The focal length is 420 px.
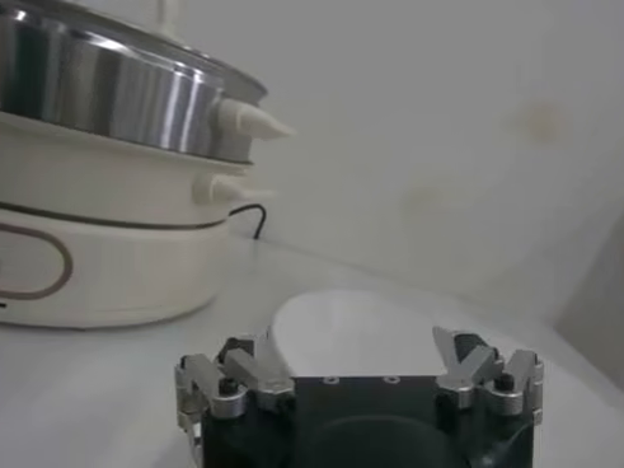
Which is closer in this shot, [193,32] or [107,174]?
[107,174]

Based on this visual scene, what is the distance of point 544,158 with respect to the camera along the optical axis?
0.682 metres

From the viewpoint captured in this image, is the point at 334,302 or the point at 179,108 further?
the point at 334,302

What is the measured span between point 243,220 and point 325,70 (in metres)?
0.293

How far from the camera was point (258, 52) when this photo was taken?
0.711 m

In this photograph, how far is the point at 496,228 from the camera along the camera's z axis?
70.5 cm

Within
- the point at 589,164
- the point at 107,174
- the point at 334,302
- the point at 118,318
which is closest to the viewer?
the point at 107,174

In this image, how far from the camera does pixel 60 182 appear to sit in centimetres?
28.4

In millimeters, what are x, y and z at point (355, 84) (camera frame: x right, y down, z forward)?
(73, -249, 701)

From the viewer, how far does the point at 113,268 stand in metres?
0.310

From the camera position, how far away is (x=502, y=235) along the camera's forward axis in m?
0.706

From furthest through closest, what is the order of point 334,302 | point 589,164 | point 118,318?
point 589,164, point 334,302, point 118,318

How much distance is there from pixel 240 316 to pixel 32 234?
7.87 inches

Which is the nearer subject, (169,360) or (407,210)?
(169,360)

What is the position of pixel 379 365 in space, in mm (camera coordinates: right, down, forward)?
(62, 120, 378)

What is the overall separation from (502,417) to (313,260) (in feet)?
1.890

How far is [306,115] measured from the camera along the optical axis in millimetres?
718

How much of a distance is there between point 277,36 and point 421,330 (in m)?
0.526

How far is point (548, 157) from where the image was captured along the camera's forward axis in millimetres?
681

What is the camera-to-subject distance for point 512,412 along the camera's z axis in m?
0.142

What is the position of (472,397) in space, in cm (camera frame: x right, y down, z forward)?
(5.8, 5.9, 14.8)

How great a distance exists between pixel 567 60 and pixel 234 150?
0.601 m
